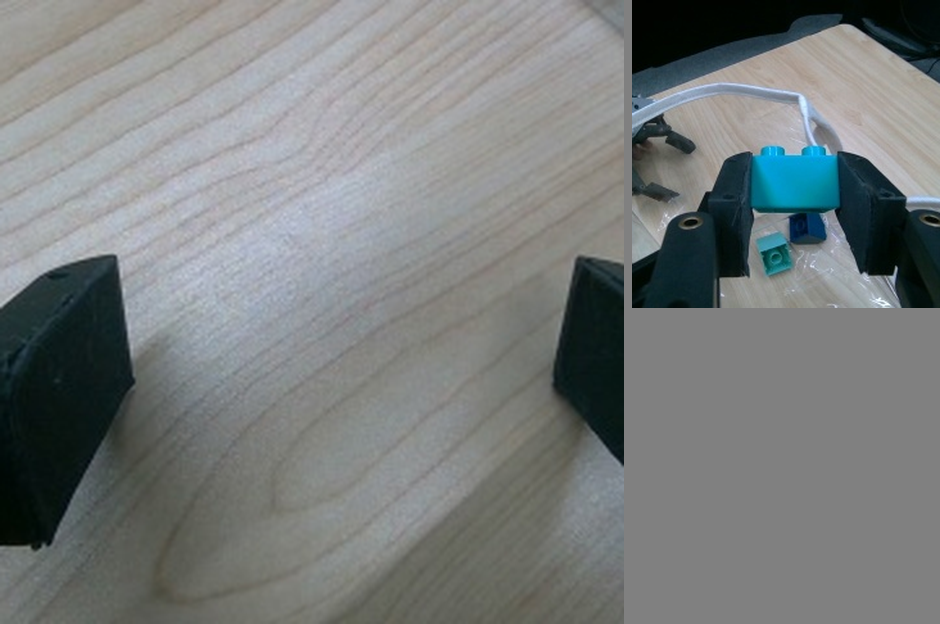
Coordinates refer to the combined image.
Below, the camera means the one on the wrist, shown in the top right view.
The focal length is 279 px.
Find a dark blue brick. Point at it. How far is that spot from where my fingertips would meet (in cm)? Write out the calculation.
Where the fingertips would meet: at (792, 175), depth ≈ 11.2 cm
Dark blue brick: at (807, 227), depth ≈ 31.7 cm
Ahead = object depth - fingertip depth = 31.7 - 11.2 = 20.5 cm
Right of the fingertips ≈ 3.4 cm
Down from the fingertips ≈ 7.5 cm
Distance = √(ahead² + right² + down²) = √(20.5² + 3.4² + 7.5²) = 22.1 cm
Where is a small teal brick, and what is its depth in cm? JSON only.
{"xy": [774, 252], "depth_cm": 30.5}
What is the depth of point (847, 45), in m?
0.564
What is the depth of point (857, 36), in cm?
58.2
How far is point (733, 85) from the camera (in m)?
0.229
